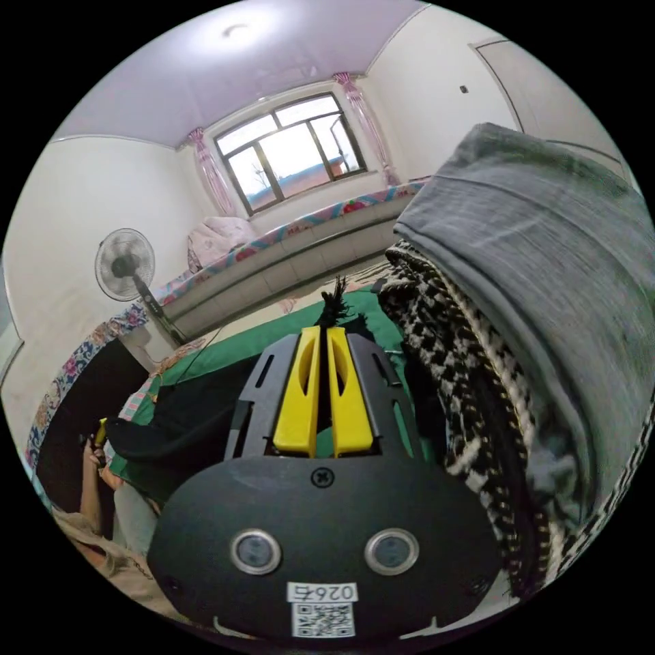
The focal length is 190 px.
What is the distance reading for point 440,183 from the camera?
0.636 feet

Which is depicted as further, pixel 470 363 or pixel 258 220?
pixel 258 220

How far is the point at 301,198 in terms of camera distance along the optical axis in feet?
8.756

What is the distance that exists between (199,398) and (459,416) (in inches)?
30.44

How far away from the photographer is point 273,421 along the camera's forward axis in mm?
64

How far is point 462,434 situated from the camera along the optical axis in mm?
133

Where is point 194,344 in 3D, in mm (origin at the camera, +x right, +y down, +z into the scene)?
(-888, 89, 1070)

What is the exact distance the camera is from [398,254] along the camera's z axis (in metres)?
0.265

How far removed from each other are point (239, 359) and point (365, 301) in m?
0.537

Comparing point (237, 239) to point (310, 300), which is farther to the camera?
point (237, 239)

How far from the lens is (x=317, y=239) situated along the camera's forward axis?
1.208 meters

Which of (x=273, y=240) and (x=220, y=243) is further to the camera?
(x=220, y=243)

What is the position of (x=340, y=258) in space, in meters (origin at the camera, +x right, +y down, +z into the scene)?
(0.079, -0.513, 1.306)

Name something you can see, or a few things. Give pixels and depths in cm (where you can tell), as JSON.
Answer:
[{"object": "pants", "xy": [184, 416], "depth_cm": 52.2}, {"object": "window", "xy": [290, 150]}, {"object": "frayed black hem", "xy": [333, 300]}, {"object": "green blanket", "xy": [250, 342], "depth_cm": 76.7}, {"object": "black-and-white knit", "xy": [471, 355], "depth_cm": 13.7}]

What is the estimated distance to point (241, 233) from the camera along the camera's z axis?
2.239 m

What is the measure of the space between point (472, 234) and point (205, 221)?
2.821 metres

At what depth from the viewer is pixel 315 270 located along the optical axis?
4.399 feet

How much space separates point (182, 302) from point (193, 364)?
816 mm
